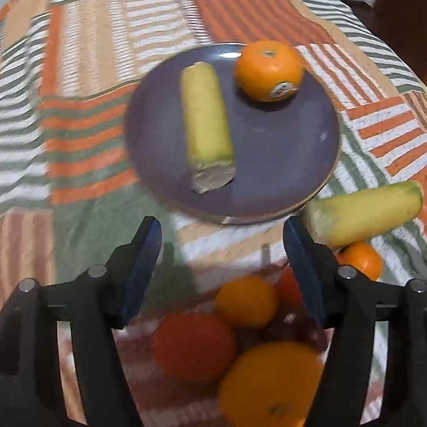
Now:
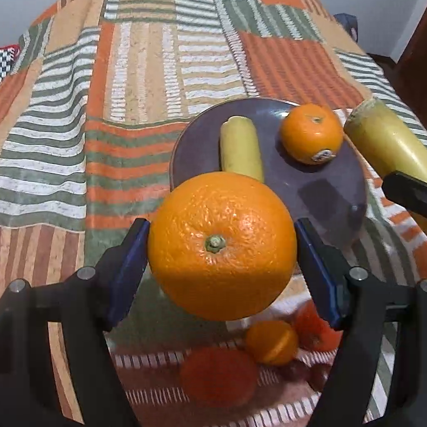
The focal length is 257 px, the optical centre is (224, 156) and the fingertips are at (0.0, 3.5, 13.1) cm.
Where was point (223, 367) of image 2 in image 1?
[198, 337]
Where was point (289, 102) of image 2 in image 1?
[243, 44]
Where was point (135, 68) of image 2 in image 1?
[85, 43]
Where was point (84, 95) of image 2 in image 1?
[38, 78]
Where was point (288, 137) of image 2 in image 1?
[242, 77]
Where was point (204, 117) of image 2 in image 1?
[156, 73]
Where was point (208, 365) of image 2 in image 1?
[181, 336]
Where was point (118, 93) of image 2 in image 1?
[70, 69]
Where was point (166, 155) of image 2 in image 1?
[120, 118]
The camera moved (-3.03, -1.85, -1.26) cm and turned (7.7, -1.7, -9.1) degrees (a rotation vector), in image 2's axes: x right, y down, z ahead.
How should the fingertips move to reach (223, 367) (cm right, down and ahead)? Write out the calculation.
Match in image 1: (198, 337)
Lens distortion: too large to triangulate
Estimated depth ≈ 11.3 cm
Right of the camera ≈ -0.1 cm
Down from the camera ≈ 12.5 cm
From the fingertips = (right, down, depth) - fingertips = (-0.1, 12.5, 11.3) - (0.0, 3.5, 13.1) = (-0.1, 9.0, -1.8) cm
If I closed now, would that point be between the fingertips? no
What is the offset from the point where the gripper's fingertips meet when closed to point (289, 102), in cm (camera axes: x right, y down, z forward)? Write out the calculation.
Match in image 1: (243, 44)
Lens distortion: small
Corrected for the turn = (243, 44) rotated by (-7.7, 1.7, 9.1) degrees = (264, 87)
Shift in x = 264 - 289 = -25 px
Pixels from centre = 264 - 224 = 40 px
Depth = (focal length * move right - pixels from centre * move ahead) / shift = (257 * (-3.03) - 40 * (-1.26)) / (-25) = (-778.71 - (-50.4)) / (-25) = -728.31 / (-25) = 29.1 cm
Right of the camera ≈ 7.7 cm
Down from the camera ≈ -6.4 cm
From the fingertips = (right, down, depth) - fingertips = (7.7, -6.4, 29.1) - (0.0, 3.5, 13.1) = (7.7, -9.9, 16.0) cm
If I closed now, would that point be between the fingertips? no
